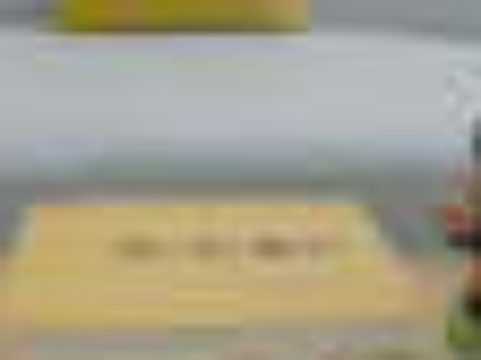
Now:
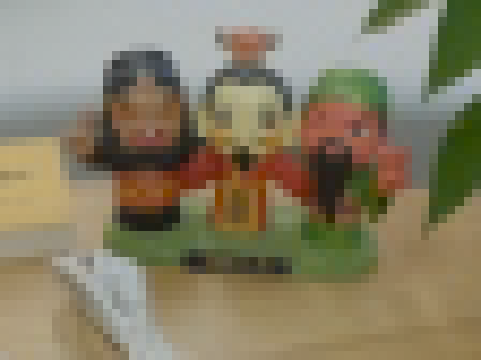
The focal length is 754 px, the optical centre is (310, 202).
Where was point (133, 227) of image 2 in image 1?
out of view
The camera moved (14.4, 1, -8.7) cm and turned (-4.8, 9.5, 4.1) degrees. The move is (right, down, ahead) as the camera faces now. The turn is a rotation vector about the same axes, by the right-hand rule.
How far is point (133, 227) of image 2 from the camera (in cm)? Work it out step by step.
In image 1: out of view, so can't triangulate
Estimated depth ≈ 47.0 cm
